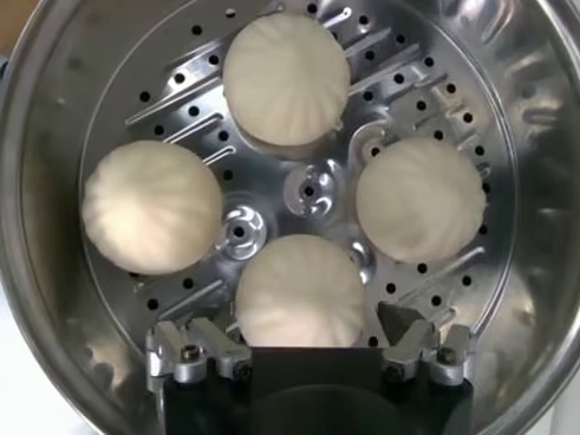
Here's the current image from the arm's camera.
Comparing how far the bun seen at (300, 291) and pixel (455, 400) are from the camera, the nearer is pixel (455, 400).
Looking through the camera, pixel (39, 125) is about 0.19 meters away.
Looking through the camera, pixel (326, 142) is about 0.25 meters away.
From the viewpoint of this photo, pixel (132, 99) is 0.24 meters away.
